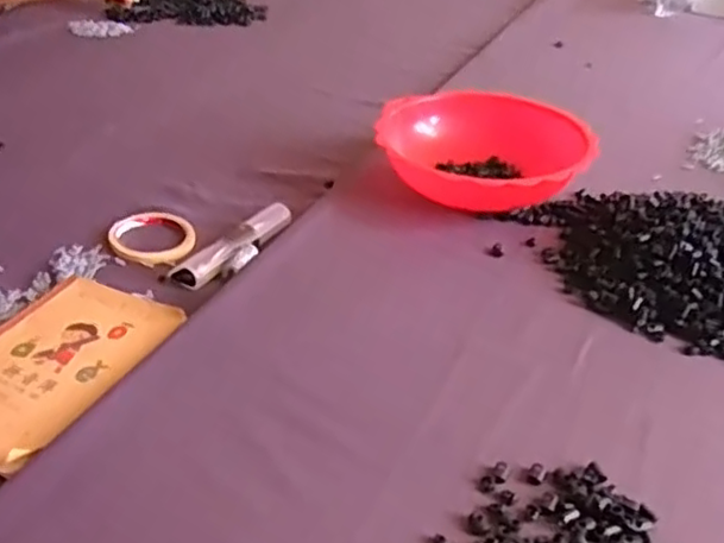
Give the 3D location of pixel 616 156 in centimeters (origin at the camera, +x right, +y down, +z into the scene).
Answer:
(34.2, -15.5, 100.3)

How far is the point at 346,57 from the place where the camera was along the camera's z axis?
133.0 cm

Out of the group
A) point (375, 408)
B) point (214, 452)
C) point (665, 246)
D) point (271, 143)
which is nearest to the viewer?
point (214, 452)

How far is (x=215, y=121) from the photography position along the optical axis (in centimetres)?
121.9

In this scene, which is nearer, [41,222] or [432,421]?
[432,421]

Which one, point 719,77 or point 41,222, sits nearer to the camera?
point 41,222

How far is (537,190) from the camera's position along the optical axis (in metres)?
0.803

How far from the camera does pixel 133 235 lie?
32.57 inches

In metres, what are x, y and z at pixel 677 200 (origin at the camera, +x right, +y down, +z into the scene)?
(0.330, -0.075, 0.784)

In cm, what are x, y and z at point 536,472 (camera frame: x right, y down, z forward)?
(12.7, 14.7, 54.5)

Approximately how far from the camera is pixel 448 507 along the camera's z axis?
517 millimetres

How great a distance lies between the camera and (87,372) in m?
0.625

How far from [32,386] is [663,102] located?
1027 mm

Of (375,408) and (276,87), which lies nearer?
(375,408)

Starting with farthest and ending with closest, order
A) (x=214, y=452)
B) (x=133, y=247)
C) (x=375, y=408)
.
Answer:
(x=133, y=247) > (x=375, y=408) > (x=214, y=452)

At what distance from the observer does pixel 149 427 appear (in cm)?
54.9

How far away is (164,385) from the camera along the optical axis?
1.929 ft

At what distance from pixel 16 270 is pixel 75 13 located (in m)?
0.909

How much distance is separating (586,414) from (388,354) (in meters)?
0.169

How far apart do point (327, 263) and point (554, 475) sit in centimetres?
31.3

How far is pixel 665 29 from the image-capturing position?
148.4cm

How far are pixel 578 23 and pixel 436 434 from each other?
3.852ft

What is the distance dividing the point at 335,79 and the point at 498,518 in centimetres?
93.9
